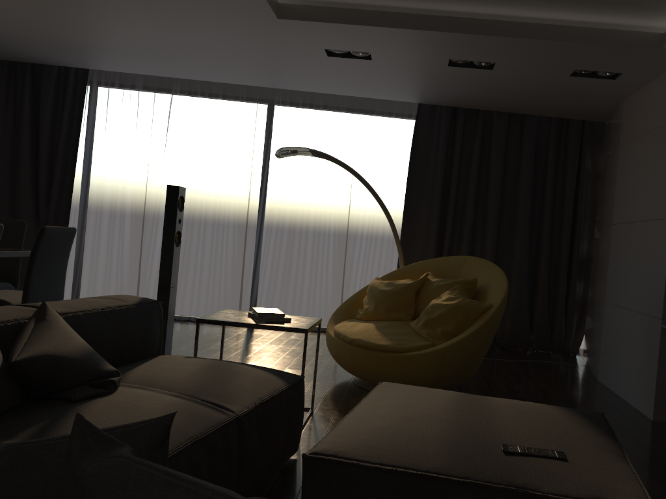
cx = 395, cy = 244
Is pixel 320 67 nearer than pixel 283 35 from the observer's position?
No

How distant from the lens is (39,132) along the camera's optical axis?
5881 mm

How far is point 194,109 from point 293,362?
3119 millimetres

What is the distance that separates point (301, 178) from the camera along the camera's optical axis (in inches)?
247

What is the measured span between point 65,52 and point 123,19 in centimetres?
142

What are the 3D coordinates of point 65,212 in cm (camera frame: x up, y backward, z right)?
(33, -601, -347)

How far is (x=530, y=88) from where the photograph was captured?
195 inches

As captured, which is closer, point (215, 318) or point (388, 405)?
point (388, 405)

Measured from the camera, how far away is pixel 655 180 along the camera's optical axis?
4232mm

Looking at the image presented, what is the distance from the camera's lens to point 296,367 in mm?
4539

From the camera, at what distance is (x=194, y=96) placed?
6160mm

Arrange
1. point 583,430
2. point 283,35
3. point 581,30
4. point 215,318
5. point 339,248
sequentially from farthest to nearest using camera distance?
point 339,248
point 283,35
point 581,30
point 215,318
point 583,430

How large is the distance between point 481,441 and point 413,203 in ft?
13.9

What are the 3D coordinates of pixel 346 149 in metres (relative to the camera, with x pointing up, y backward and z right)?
(1.05, -6.31, -0.54)

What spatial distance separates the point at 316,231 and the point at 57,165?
2.73 meters

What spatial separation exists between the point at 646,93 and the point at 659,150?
629 millimetres

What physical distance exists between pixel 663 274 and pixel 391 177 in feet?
10.3

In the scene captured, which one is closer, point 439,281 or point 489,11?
point 489,11

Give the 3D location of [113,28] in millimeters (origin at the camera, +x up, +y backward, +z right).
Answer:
(1654, -4399, -2170)

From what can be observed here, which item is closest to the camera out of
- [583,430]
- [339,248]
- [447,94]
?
[583,430]

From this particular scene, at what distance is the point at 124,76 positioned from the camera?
20.2 ft

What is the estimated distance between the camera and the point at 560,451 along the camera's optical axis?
1.88 meters

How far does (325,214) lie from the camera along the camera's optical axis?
20.7 feet
